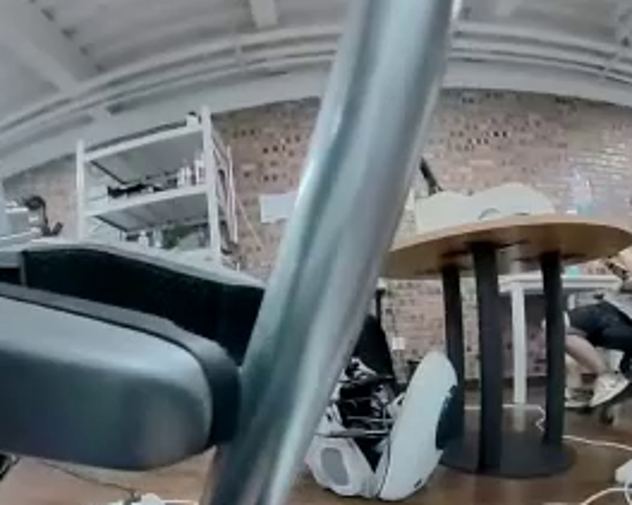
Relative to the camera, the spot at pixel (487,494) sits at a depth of 33.5 in.
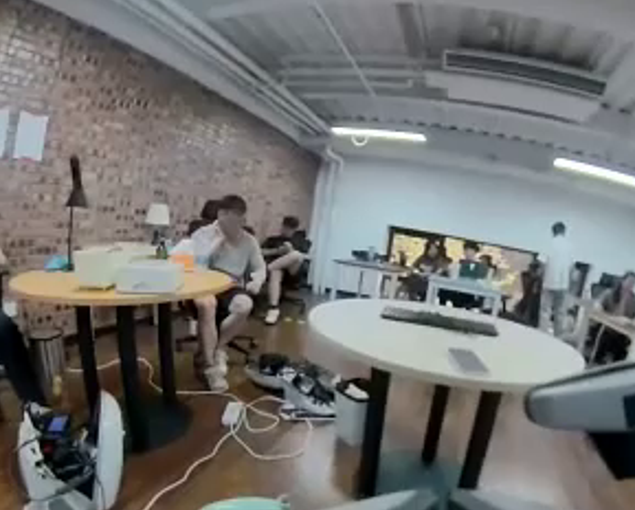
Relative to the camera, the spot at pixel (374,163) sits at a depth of 213.5 in.
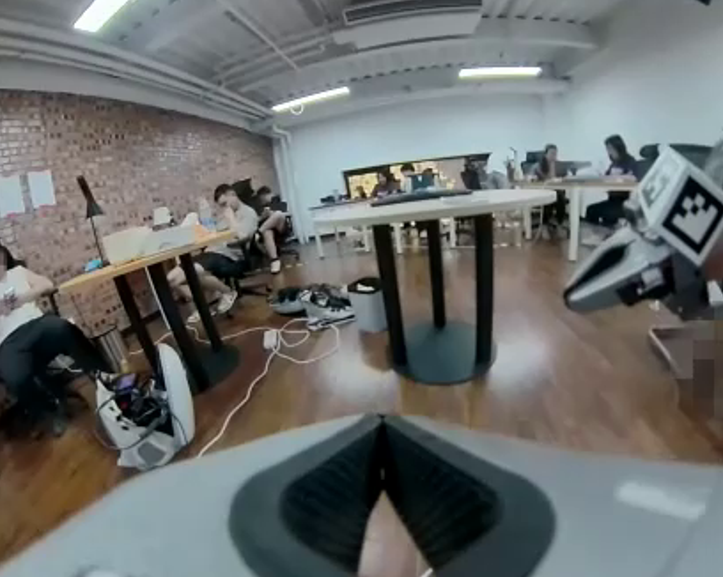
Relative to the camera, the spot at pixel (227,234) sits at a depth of 46.7 in.
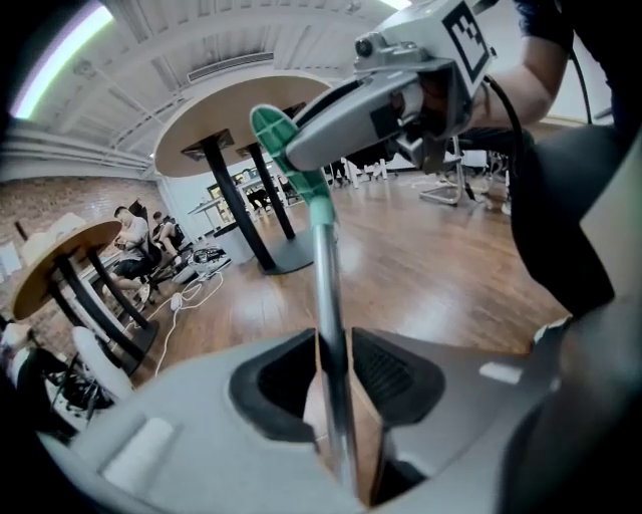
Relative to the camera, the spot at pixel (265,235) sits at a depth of 59.5 in.
